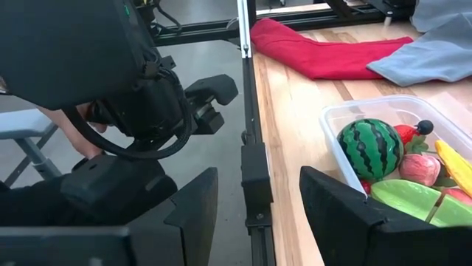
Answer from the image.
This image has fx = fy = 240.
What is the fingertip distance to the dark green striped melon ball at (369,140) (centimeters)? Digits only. 15.5
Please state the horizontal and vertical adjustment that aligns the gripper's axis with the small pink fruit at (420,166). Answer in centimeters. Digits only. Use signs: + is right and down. 15.2, 4.5
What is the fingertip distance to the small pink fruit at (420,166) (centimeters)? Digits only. 18.3
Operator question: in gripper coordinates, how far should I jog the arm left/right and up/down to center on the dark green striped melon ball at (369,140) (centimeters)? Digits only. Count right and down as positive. 11.0, 2.5
